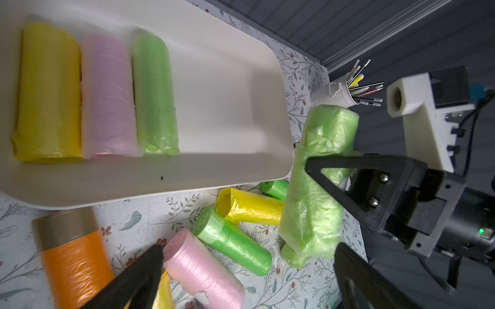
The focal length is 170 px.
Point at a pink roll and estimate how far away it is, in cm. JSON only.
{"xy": [195, 268], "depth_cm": 22.0}
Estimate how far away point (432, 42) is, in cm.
50.2
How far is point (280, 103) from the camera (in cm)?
36.1
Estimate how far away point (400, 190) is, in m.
0.132
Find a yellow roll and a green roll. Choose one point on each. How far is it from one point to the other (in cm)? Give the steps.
Yellow roll: at (47, 134), depth ~ 16.3 cm
Green roll: at (214, 230), depth ~ 25.0 cm
Offset across the image ~ 18.5 cm
Depth offset = 25.0 - 16.3 = 8.7 cm
Total distance = sqrt(offset across the image**2 + depth offset**2) = sqrt(18.5**2 + 8.7**2) = 20.4 cm
